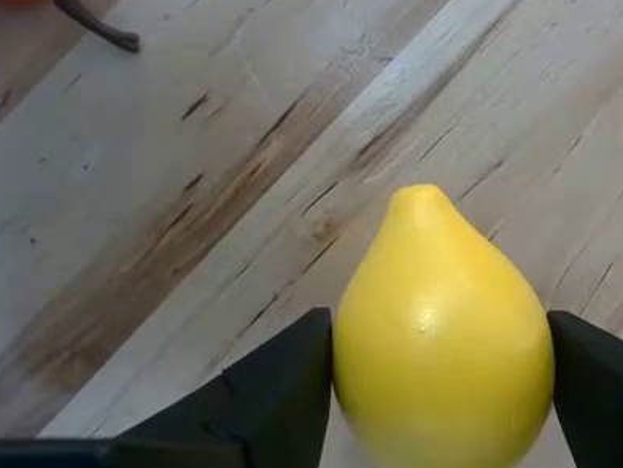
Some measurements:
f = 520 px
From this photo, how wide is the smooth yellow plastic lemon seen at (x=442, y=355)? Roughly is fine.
4 centimeters
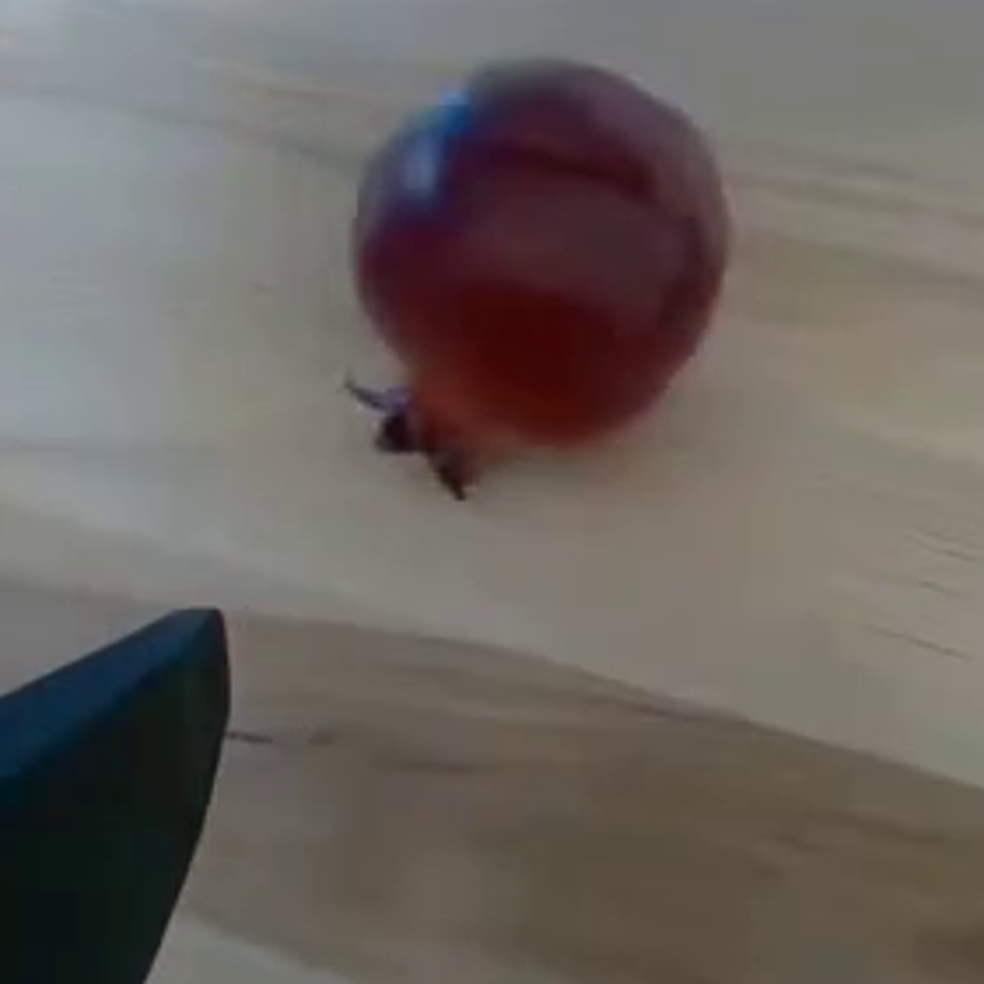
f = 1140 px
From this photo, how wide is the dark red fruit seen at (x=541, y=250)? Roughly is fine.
4 centimeters
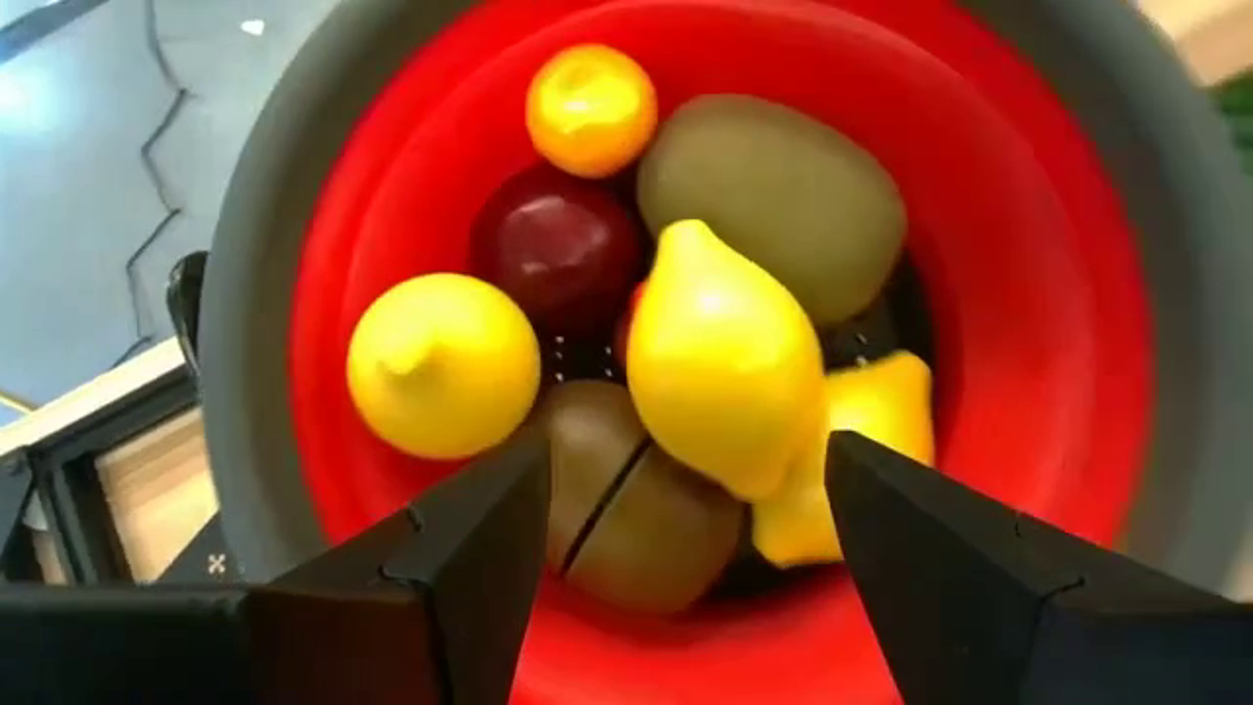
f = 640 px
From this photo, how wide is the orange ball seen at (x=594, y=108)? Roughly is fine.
3 centimeters
